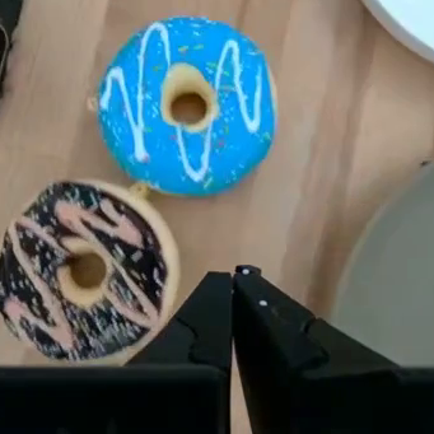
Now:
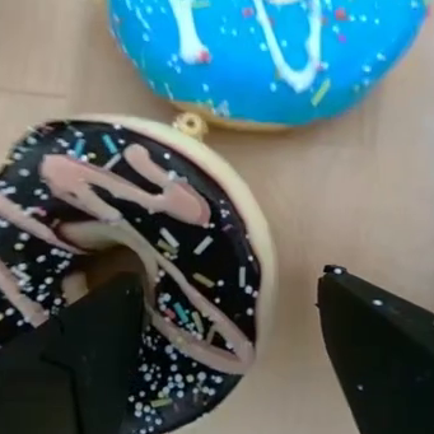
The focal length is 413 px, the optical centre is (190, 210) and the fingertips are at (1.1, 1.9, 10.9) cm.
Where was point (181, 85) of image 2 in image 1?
[134, 171]
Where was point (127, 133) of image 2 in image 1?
[102, 192]
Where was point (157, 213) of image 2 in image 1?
[114, 237]
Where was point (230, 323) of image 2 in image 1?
[147, 298]
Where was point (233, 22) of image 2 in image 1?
[164, 142]
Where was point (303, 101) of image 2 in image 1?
[199, 186]
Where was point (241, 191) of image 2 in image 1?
[161, 228]
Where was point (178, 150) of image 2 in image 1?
[129, 205]
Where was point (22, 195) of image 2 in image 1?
[42, 220]
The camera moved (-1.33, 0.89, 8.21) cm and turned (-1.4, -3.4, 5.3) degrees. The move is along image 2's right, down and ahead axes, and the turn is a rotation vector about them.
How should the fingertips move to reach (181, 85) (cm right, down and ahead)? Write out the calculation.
Match in image 1: (134, 171)
Lens distortion: small
Without the rotation = (134, 171) rotated by (1.4, 3.4, -5.3) degrees = (155, 165)
Disparity in y = 165 − 85 = 80 px
Pixels from centre = 165 − 210 = -45 px
Depth = (focal length × move down − pixels from centre × move ahead) ÷ disparity = (413 × 0.89 − (-45) × 8.21) ÷ 80 = (367.57 − (-369.45)) ÷ 80 = 737.02 ÷ 80 = 9.2 cm
Right of the camera = (x − centre x) × depth ÷ focal length = (181 − 190) × 9.2 ÷ 413 = -0.2 cm
Down from the camera = (y − centre y) × depth ÷ focal length = (85 − 210) × 9.2 ÷ 413 = -2.8 cm
Offset = (right, down, depth) − fingertips = (-0.2, -2.8, 9.2) − (1.1, 1.9, 10.9) = (-1.3, -4.7, -1.7) cm
Between the fingers? no
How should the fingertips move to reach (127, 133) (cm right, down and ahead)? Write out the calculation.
Match in image 1: (102, 192)
Lens distortion: small
Without the rotation = (102, 192) rotated by (1.4, 3.4, -5.3) degrees = (125, 189)
Disparity in y = 189 − 133 = 56 px
Pixels from centre = 189 − 210 = -21 px
Depth = (focal length × move down − pixels from centre × move ahead) ÷ disparity = (413 × 0.89 − (-21) × 8.21) ÷ 56 = (367.57 − (-172.41)) ÷ 56 = 539.98 ÷ 56 = 9.6 cm
Right of the camera = (x − centre x) × depth ÷ focal length = (127 − 190) × 9.6 ÷ 413 = -1.5 cm
Down from the camera = (y − centre y) × depth ÷ focal length = (133 − 210) × 9.6 ÷ 413 = -1.8 cm
Offset = (right, down, depth) − fingertips = (-1.5, -1.8, 9.6) − (1.1, 1.9, 10.9) = (-2.6, -3.7, -1.3) cm
Between the fingers? no
